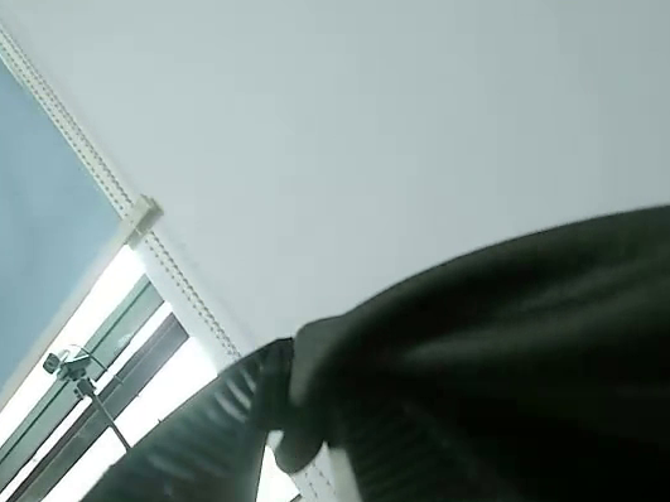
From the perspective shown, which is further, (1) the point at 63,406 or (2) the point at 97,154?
(1) the point at 63,406

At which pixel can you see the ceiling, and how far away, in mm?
(437, 105), 594 mm

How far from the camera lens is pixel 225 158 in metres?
0.697

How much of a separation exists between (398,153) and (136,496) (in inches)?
21.79

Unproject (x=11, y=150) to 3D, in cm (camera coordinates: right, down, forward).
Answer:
(-57.7, -17.9, 102.5)

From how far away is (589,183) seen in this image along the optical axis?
1.763 feet

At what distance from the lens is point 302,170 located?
656 mm

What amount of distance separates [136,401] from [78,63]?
619 millimetres

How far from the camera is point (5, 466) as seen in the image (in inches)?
45.07

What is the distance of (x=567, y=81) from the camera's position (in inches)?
21.48

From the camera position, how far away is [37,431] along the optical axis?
1.112 m

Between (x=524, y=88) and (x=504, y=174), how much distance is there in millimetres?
84

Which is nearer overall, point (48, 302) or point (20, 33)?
point (20, 33)

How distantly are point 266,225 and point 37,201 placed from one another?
0.557 metres

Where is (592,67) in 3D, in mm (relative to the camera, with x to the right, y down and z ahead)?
(240, -171, 538)

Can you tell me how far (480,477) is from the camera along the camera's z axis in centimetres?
8.9

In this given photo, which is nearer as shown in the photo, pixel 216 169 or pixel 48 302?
pixel 216 169

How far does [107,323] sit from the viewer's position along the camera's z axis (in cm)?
106.4
